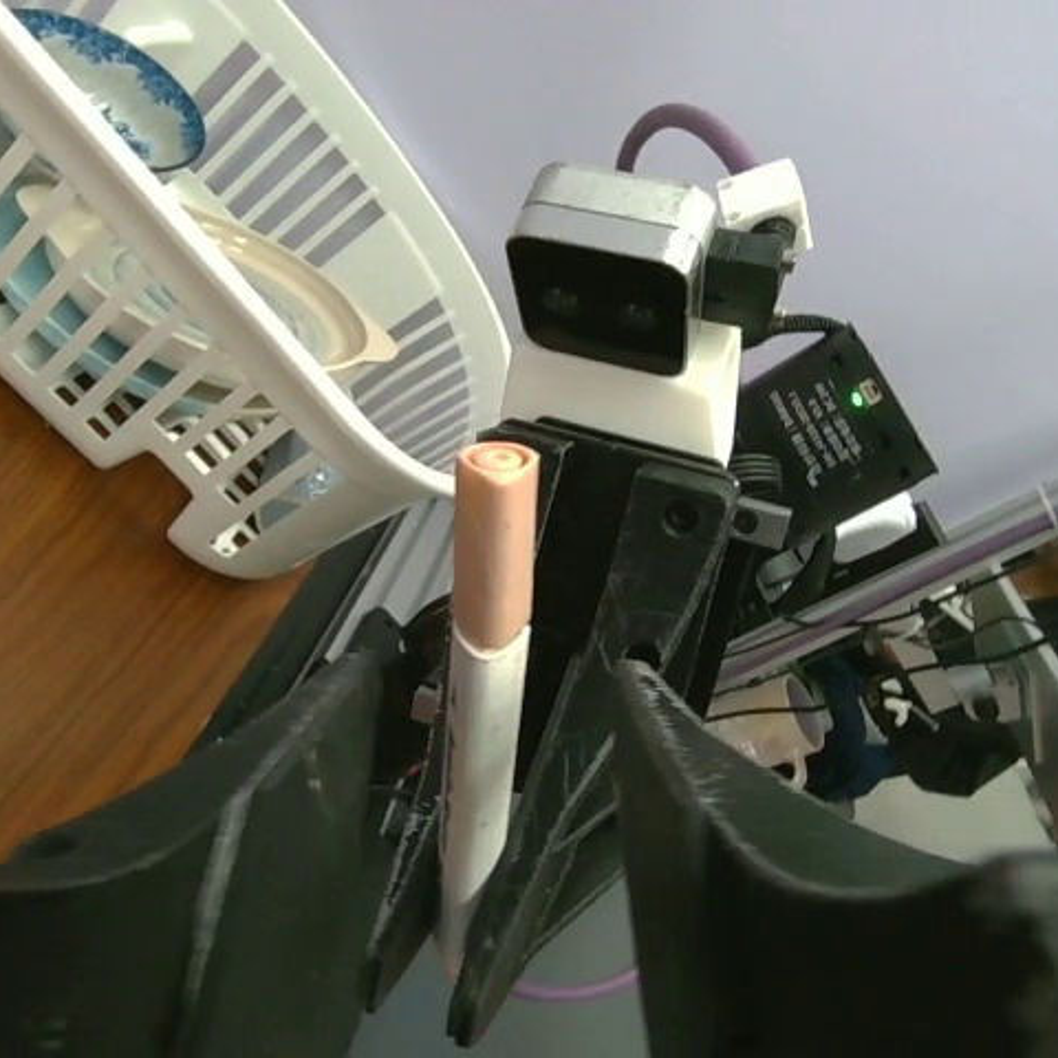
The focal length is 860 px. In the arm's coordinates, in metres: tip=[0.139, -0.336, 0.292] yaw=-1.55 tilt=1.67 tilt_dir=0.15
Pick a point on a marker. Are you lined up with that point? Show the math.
Marker: pixel (497, 474)
Where the gripper would land if lowered vertically: (491, 678)
Gap right in the image ~ -0.033 m
Gap up in the image ~ -0.002 m
Image right, in the arm's axes = (cos(yaw), sin(yaw)) = (cos(-1.55), sin(-1.55)) = (0.021, -1.000)
Image up, in the arm's axes = (-sin(yaw), cos(yaw)) = (1.000, 0.021)
Move = gap right * image right + gap up * image up = -0.033 * (0.021, -1.000) + (-0.002) * (1.000, 0.021) = (-0.003, 0.033) m
Goal = tip + move = (0.139, -0.336) + (-0.003, 0.033) = (0.136, -0.303) m
Distance to move = sqrt((-0.003)**2 + 0.033**2) = 0.033 m
Lined up (within 0.02 m)? 0.033 >= 0.02, so no
